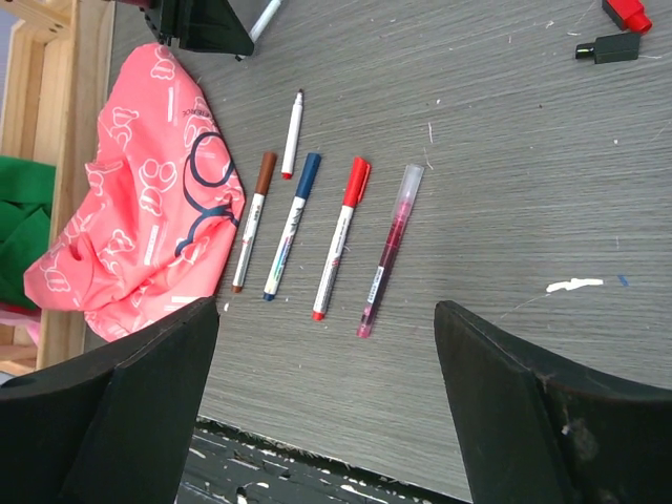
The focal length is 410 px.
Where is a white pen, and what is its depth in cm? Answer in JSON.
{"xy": [313, 158], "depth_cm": 36.9}
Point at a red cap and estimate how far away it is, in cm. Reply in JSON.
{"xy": [360, 172], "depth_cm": 34.2}
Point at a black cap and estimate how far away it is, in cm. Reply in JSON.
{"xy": [614, 47], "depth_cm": 25.0}
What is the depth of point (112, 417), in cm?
7.9
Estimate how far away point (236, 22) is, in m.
0.393
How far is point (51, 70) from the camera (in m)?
0.702
